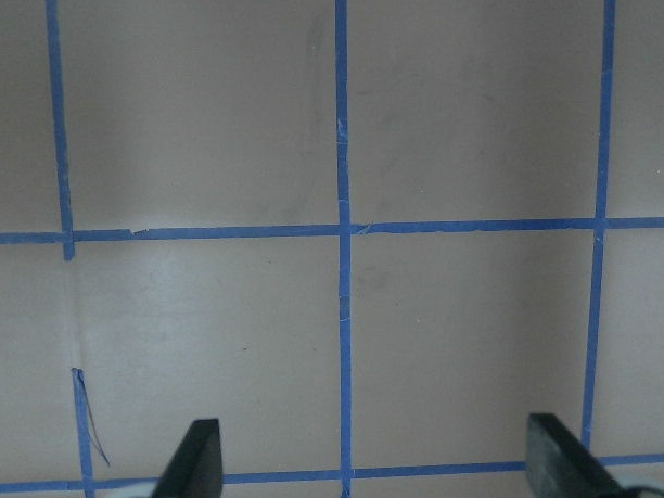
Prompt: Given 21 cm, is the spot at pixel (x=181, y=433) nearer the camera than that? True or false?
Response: False.

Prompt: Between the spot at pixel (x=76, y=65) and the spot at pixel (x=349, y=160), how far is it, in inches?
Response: 9.6

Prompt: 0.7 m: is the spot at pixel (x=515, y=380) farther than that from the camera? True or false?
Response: False.

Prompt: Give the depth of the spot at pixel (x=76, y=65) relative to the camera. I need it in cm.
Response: 42.5

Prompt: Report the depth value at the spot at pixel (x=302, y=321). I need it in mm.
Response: 467

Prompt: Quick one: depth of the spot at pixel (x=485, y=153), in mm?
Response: 452

